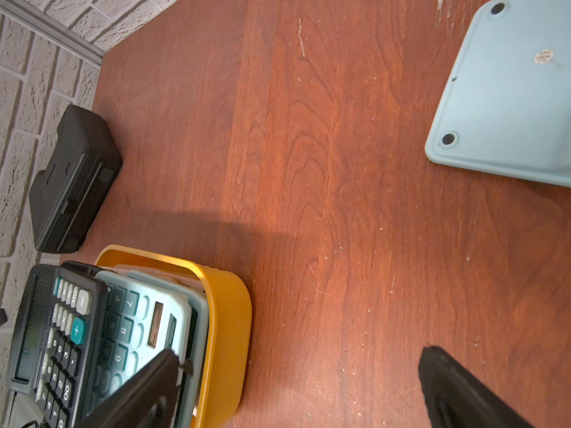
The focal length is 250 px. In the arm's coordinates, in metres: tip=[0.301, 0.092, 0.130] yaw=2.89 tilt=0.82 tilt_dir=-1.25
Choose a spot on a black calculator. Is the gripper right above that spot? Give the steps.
Black calculator: at (61, 315)
Going straight down, the gripper lands at: (381, 317)
Error right in the image ≈ -0.259 m
Error up in the image ≈ -0.006 m
Image right, in the arm's axes = (cos(yaw), sin(yaw)) = (cos(2.89), sin(2.89)) = (-0.969, 0.249)
Image up, in the arm's axes = (-sin(yaw), cos(yaw)) = (-0.249, -0.969)
Move = error right × image right + error up × image up = -0.259 × (-0.969, 0.249) + (-0.006) × (-0.249, -0.969) = (0.252, -0.059) m
Goal = tip + move = (0.301, 0.092) + (0.252, -0.059) = (0.553, 0.033) m
Distance to move = √(0.252² + (-0.059)²) = 0.259 m
Lined up (within 0.02 m)? 0.259 ≥ 0.02, so no
